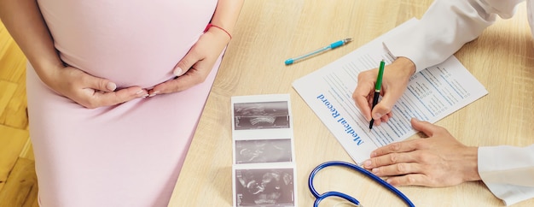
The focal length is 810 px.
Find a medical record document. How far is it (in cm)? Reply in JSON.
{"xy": [414, 103], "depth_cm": 156.5}
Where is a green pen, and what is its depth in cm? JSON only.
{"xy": [377, 89], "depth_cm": 152.9}
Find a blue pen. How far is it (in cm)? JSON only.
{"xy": [318, 51], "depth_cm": 161.0}
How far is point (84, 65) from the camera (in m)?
1.562
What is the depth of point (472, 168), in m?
1.461
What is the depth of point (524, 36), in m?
1.631
